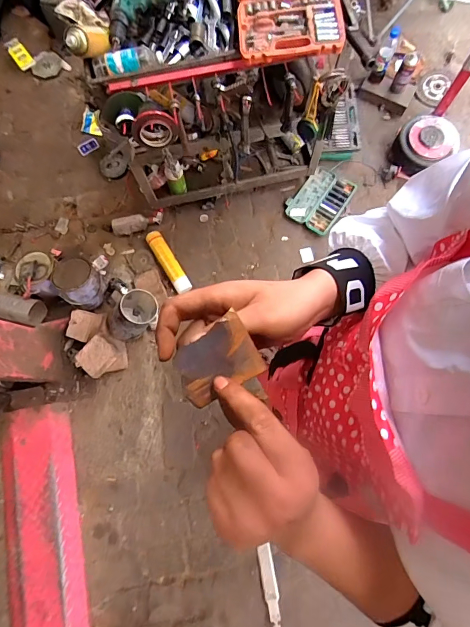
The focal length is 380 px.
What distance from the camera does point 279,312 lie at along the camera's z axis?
0.297 metres

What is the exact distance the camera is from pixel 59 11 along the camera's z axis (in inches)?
36.16

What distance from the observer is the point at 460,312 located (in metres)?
0.254

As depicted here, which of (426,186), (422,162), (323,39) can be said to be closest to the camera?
(426,186)

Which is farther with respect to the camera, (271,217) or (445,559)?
(271,217)

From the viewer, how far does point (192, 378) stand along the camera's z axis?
0.905 ft

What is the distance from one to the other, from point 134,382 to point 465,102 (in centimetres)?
188.7

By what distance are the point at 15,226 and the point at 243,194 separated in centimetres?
100.4

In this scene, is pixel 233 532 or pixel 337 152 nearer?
pixel 233 532

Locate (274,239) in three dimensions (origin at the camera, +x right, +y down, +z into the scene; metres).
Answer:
(0.168, -0.318, 1.611)

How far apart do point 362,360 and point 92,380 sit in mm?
1366

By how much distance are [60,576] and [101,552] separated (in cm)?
14.9

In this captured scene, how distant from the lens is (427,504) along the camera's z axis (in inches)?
10.10

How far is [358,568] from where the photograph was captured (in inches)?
11.86

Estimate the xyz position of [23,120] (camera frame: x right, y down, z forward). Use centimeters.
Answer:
(-98.3, -89.5, 174.7)

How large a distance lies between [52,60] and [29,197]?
67.1 centimetres

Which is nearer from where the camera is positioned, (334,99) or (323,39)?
(323,39)

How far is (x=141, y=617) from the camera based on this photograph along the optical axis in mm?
1355

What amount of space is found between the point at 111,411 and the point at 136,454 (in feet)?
0.624

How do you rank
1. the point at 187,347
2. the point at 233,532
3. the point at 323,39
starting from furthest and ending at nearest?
the point at 323,39 → the point at 187,347 → the point at 233,532

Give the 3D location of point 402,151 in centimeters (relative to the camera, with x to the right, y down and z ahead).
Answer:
(73.7, -71.1, 163.4)

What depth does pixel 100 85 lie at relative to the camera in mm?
917

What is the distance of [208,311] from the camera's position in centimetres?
30.7
